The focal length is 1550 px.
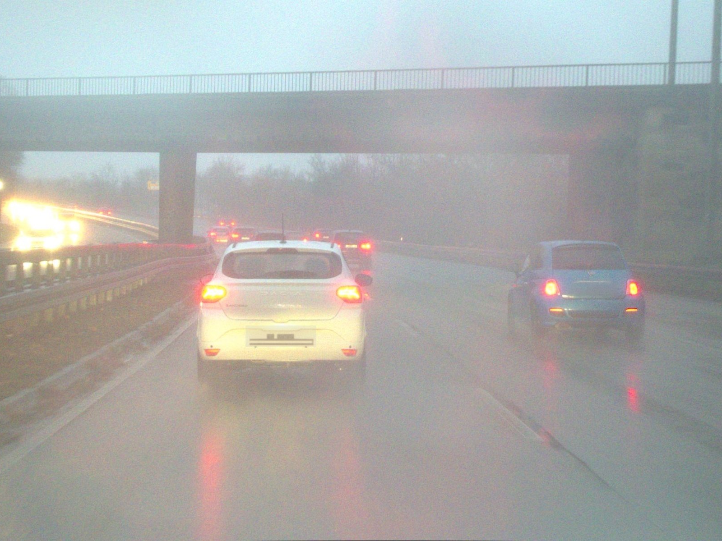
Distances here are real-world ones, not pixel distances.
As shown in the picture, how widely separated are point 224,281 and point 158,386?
1.15m

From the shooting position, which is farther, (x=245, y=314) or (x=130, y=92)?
(x=245, y=314)

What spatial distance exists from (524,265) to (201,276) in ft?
25.7

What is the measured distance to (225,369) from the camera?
47.6ft

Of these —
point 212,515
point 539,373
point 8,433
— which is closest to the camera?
point 8,433

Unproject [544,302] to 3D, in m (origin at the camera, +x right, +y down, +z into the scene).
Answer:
(2.53, 0.44, 21.30)

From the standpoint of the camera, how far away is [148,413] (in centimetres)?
1445

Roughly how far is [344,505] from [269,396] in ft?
4.01

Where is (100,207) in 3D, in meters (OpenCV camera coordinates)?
(-2.11, -0.51, 12.58)

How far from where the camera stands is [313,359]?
1452 centimetres

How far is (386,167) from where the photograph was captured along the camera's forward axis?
14603 mm

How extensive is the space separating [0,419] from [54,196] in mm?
1830

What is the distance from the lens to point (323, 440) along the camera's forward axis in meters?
14.5

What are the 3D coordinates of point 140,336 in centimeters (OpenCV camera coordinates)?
(-208, 62, 1456)

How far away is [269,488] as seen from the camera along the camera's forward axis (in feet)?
47.6

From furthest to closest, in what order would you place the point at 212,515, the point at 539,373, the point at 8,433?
the point at 539,373, the point at 212,515, the point at 8,433

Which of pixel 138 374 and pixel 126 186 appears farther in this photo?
pixel 138 374

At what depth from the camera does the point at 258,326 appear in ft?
47.6

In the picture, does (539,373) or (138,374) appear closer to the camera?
(138,374)

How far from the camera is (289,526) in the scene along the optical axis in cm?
1444

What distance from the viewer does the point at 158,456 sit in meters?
14.3

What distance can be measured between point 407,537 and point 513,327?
1350cm

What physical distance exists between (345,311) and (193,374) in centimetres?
155
